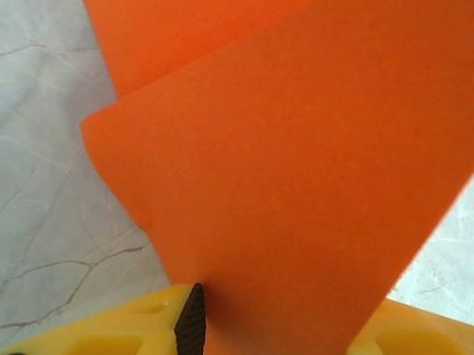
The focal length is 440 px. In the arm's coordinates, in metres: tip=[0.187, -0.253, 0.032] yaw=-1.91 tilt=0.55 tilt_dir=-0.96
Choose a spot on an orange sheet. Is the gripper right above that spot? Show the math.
Orange sheet: at (286, 168)
Where the gripper would land: (258, 307)
Gap right in the picture ≈ -0.004 m
Gap up in the picture ≈ 0.032 m
Picture right, in the arm's axes = (cos(yaw), sin(yaw)) = (cos(-1.91), sin(-1.91)) = (-0.333, -0.943)
Picture up, in the arm's axes = (-sin(yaw), cos(yaw)) = (0.943, -0.333)
Move = gap right × picture right + gap up × picture up = -0.004 × (-0.333, -0.943) + 0.032 × (0.943, -0.333) = (0.032, -0.007) m
New position = tip + move = (0.187, -0.253) + (0.032, -0.007) = (0.219, -0.260) m
Distance to move = √(0.032² + (-0.007)²) = 0.033 m
Lined up (within 0.02 m)? 0.033 ≥ 0.02, so no
